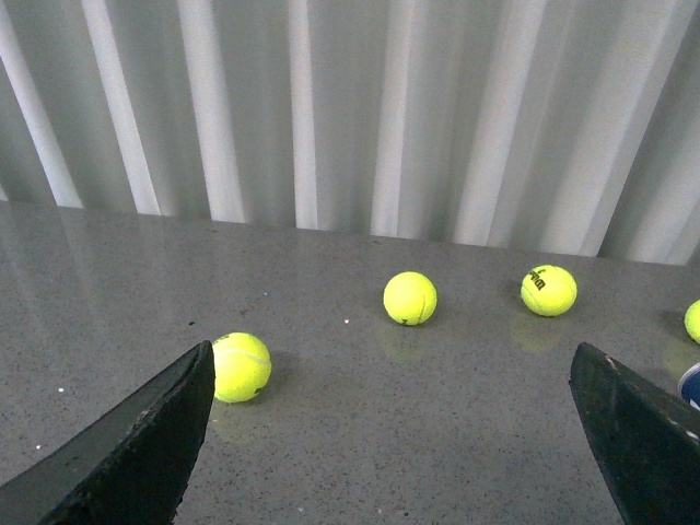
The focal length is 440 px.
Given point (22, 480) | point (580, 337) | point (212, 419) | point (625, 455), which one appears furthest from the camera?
point (580, 337)

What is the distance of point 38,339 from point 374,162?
0.511 m

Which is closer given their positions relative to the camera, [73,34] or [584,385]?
[584,385]

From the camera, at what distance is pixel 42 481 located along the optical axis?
6.0cm

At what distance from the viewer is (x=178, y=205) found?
2.623 ft

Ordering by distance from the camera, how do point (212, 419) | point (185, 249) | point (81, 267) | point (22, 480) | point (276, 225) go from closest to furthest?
1. point (22, 480)
2. point (212, 419)
3. point (81, 267)
4. point (185, 249)
5. point (276, 225)

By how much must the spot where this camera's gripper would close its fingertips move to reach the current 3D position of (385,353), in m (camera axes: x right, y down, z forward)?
(0.033, 0.077, 0.406)

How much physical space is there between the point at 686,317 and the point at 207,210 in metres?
0.755

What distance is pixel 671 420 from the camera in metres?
0.073

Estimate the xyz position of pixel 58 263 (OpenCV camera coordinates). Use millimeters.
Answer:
(-426, -9, 634)

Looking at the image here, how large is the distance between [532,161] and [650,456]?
2.208 feet

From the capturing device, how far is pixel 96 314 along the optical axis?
537mm

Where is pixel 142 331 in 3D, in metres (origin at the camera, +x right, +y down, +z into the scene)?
(-0.244, 0.075, 0.514)

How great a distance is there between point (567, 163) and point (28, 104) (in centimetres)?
86.5

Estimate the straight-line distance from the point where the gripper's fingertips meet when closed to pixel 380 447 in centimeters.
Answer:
32.8

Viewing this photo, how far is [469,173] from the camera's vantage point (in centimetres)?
69.2

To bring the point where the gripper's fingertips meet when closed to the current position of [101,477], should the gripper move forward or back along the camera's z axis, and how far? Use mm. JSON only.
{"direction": "back", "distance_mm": 40}

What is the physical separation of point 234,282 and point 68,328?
0.679 ft

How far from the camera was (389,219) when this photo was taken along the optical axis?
0.743 meters

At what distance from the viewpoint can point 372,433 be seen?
0.411m

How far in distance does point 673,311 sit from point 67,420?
0.764 meters

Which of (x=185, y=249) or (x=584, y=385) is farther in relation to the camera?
(x=185, y=249)

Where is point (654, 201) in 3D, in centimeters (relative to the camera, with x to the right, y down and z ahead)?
(48.4, -10.6, 68.6)

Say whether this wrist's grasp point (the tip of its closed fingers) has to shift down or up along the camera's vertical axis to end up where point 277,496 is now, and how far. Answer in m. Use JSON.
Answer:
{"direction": "down", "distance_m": 0.163}

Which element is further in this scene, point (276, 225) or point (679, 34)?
point (276, 225)

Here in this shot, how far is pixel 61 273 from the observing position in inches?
23.97

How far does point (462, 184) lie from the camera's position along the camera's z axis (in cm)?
70.8
